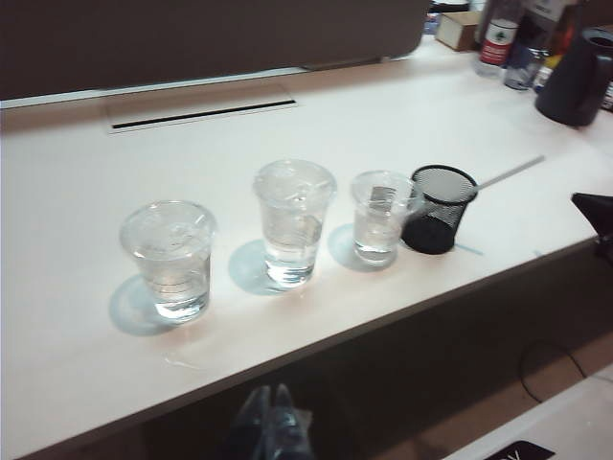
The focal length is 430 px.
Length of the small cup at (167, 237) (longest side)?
13.7 centimeters
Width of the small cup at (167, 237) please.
8.3 centimeters
